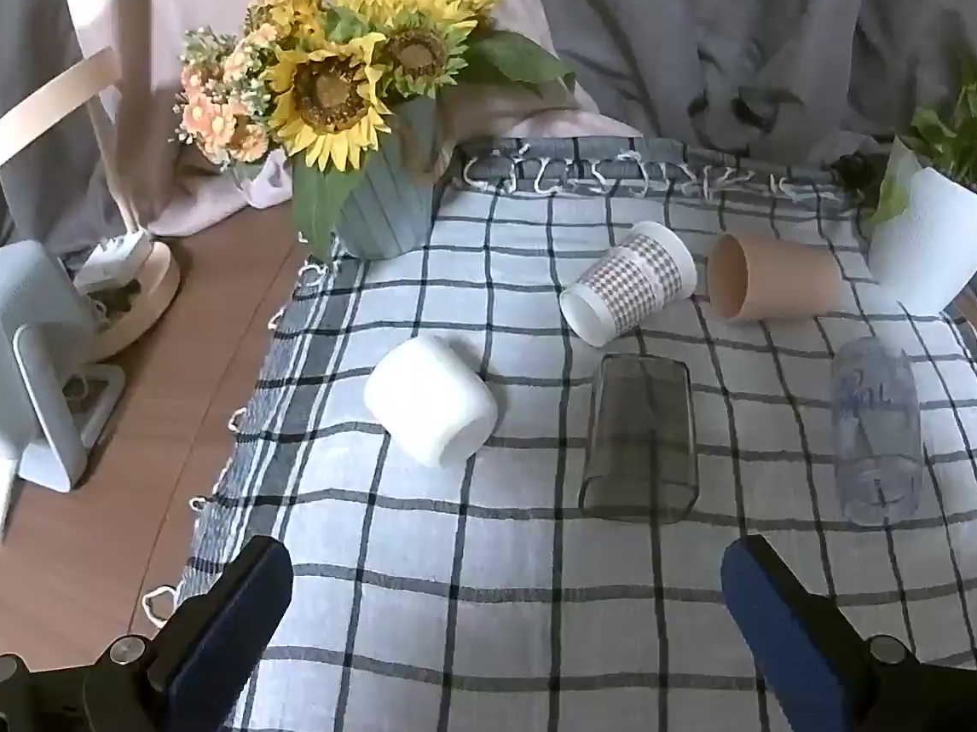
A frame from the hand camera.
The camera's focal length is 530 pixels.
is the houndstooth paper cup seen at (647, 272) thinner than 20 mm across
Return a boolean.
false
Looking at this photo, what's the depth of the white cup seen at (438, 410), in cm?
approximately 30.6 cm
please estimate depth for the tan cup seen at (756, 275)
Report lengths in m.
approximately 0.359 m
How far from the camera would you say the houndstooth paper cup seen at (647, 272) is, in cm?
approximately 37.1 cm
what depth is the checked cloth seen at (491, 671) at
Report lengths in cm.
approximately 25.8 cm
